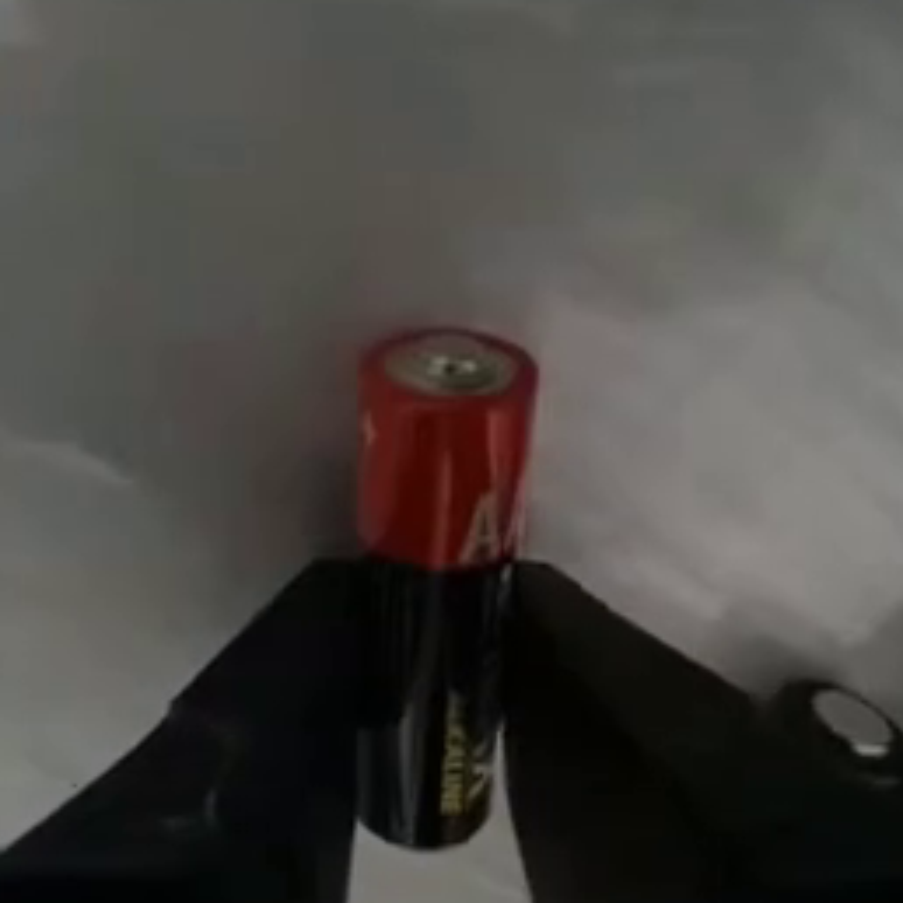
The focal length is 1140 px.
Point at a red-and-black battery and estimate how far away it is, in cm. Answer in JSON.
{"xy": [453, 379], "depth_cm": 9.0}
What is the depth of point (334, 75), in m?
0.085
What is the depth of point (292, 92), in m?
0.086
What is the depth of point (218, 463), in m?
0.101
